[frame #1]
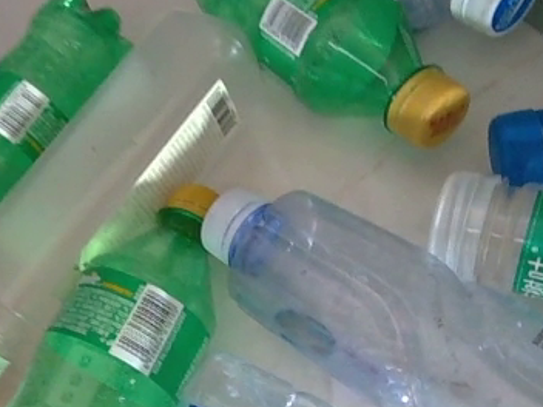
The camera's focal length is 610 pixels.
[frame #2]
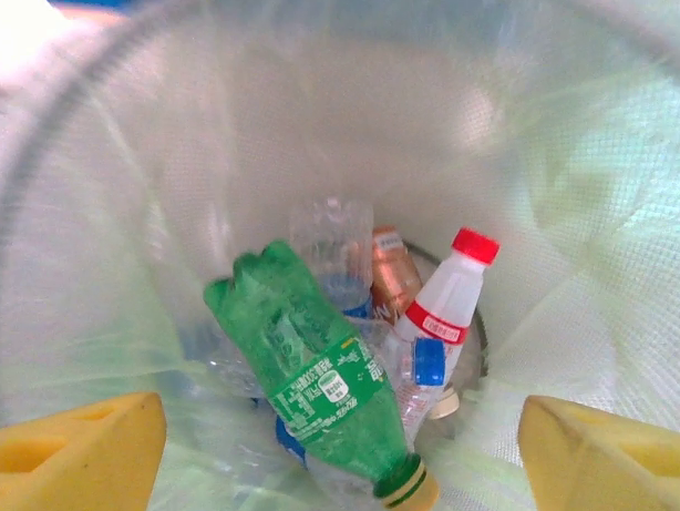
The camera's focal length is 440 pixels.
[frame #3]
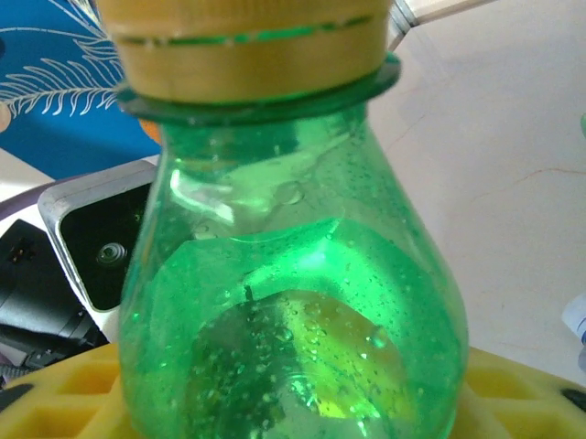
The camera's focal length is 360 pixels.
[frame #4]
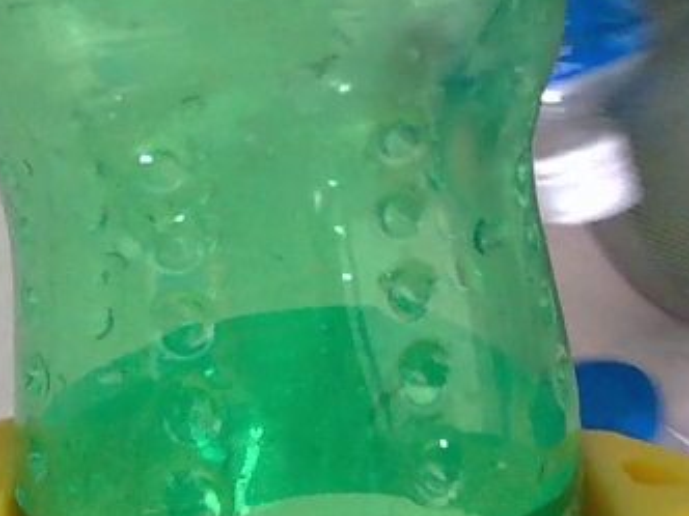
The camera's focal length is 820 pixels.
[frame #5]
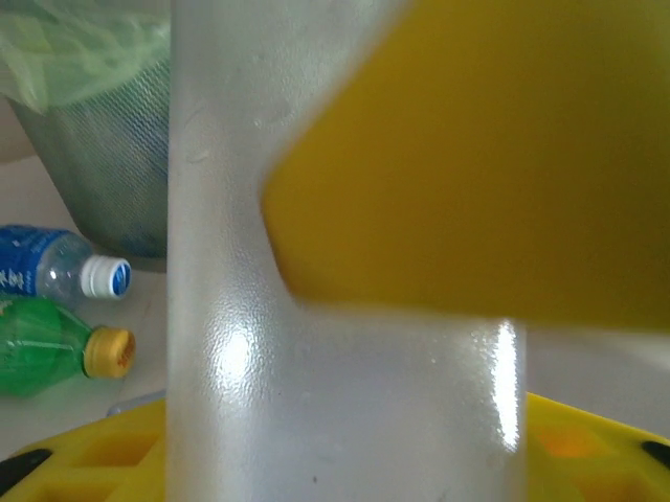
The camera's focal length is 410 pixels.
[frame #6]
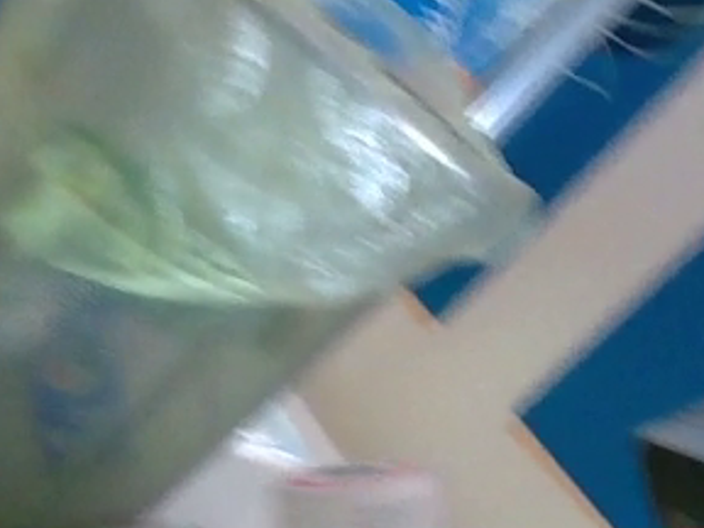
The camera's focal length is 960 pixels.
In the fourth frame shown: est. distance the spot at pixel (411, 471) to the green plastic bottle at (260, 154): 0.029 m
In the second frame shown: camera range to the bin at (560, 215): 0.233 m
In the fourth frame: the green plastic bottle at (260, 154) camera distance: 0.067 m
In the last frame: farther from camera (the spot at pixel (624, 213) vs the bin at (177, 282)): the spot at pixel (624, 213)
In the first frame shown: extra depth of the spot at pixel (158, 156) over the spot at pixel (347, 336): 0.062 m
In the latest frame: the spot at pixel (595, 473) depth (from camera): 0.824 m
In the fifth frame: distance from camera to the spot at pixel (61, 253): 0.286 m
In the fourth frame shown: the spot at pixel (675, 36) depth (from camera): 0.257 m
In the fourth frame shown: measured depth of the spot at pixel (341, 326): 0.068 m
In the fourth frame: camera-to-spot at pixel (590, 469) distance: 0.085 m
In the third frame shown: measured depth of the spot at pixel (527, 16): 0.467 m
